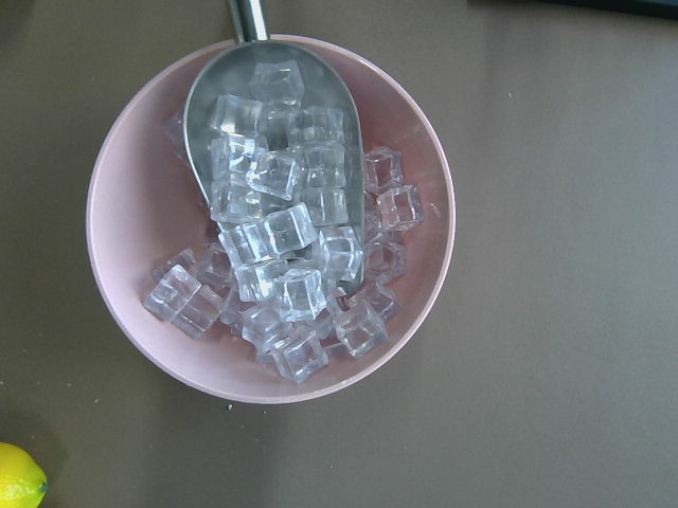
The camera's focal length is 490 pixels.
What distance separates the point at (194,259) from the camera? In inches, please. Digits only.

12.4

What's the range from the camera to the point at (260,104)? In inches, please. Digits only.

10.8

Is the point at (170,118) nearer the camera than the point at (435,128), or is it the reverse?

point at (170,118)

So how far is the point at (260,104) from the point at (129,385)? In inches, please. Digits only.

8.9

